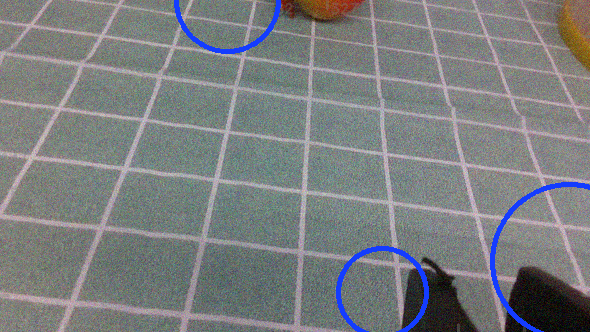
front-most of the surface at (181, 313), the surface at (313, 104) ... surface at (181, 313)
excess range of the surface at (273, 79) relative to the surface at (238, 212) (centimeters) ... 8.5
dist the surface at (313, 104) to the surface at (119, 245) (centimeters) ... 15.7
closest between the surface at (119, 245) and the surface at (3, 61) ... surface at (119, 245)
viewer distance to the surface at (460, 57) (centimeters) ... 40.1
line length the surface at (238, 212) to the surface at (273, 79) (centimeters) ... 12.0
